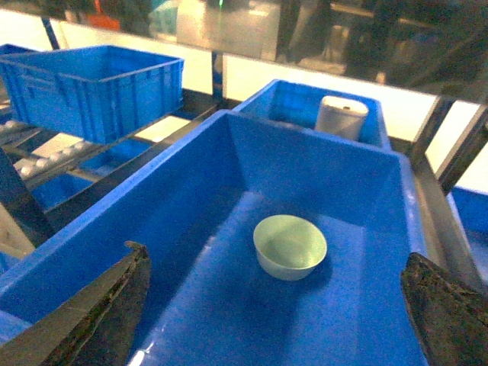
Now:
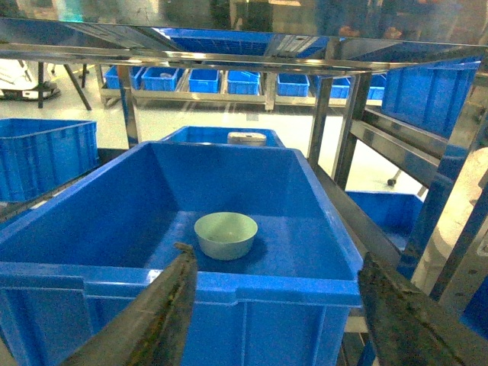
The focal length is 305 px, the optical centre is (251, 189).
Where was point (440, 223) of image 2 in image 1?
out of view
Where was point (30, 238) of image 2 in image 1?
[61, 263]
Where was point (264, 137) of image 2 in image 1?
[365, 111]
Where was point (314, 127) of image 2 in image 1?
[436, 108]
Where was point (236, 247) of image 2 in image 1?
[294, 272]
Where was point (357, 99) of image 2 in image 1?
out of view
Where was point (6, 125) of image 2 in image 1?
[103, 52]
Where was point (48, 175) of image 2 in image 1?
[129, 119]
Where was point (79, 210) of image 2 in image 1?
[125, 216]
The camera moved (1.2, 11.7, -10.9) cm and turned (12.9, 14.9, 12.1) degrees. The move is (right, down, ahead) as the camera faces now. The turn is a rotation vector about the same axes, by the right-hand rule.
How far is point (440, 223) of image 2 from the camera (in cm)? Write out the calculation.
In image 1: out of view, so can't triangulate
Depth ≈ 38.3 cm
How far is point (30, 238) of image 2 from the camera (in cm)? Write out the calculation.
In image 1: (61, 263)
Lens distortion: small
With the camera's turn undone = (61, 263) rotated by (-12.9, -14.9, -12.1) degrees = (-70, 437)
Disparity in y = 437 - 238 = 199 px
Pixels from centre = 437 - 189 = 248 px
Depth = (focal length × move down - pixels from centre × move ahead) / disparity = (305 × 11.7 - 248 × (-10.9)) / 199 = (3568.5 - (-2703.2)) / 199 = 6271.7 / 199 = 31.5 cm
